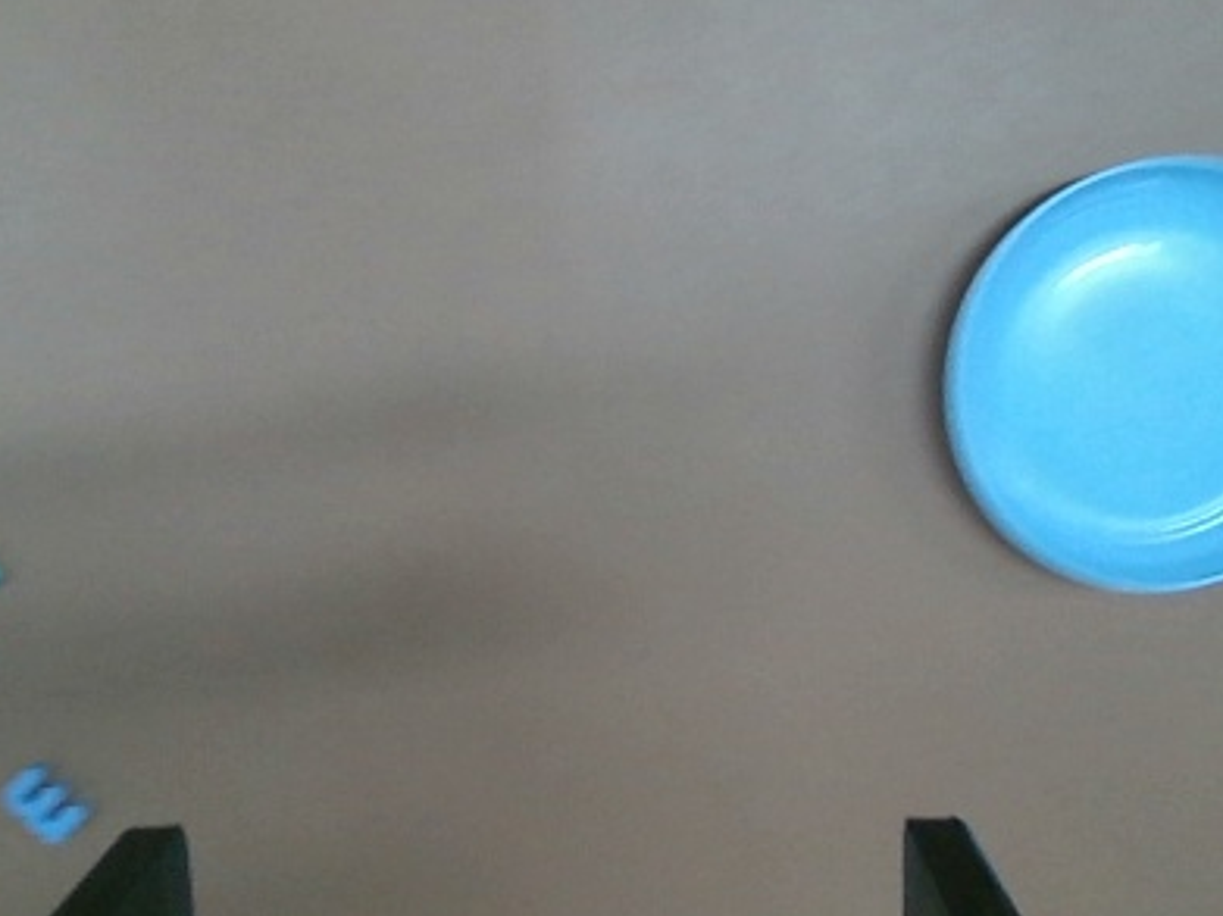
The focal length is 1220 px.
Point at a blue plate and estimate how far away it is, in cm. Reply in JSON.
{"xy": [1168, 379], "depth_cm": 55.9}
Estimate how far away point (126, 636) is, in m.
0.58
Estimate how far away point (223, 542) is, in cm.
57.7
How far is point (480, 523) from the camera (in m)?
0.57
